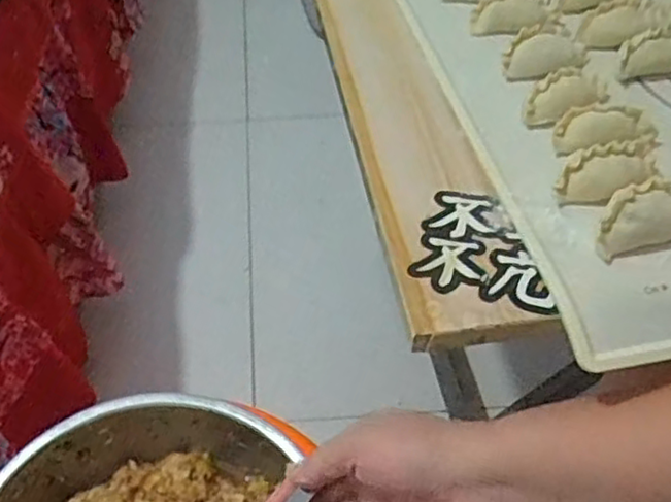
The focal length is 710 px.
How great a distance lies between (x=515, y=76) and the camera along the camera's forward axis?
0.469 meters

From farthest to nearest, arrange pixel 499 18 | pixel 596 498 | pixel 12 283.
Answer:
pixel 12 283, pixel 499 18, pixel 596 498

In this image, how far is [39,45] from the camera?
2.748 ft

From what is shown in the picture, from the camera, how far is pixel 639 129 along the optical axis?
0.423 meters

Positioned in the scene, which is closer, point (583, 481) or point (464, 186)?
point (583, 481)

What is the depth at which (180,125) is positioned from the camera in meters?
1.290

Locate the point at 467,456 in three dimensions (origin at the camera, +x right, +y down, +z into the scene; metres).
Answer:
(0.064, 0.100, 0.344)

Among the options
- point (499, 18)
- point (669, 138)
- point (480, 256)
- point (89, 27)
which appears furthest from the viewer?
point (89, 27)

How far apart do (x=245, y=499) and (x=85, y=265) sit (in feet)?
1.638

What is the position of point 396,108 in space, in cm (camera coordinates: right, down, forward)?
(3.7, -8.7, 44.8)

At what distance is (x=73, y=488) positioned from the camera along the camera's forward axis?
0.485 metres

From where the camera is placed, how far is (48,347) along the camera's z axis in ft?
2.336

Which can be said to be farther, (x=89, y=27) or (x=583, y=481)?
(x=89, y=27)

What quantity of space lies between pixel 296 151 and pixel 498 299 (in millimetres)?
927

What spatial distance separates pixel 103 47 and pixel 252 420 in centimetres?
76.5

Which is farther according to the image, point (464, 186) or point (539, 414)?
point (464, 186)

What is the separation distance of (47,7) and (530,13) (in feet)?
2.017

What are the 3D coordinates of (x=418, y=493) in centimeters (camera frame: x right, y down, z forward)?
(4.2, 12.2, 35.2)

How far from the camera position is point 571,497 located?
335 millimetres

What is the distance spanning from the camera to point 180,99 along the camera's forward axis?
1279 millimetres

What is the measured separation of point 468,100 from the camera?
459 mm

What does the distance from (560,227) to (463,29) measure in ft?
0.624

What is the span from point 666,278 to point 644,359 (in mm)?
45
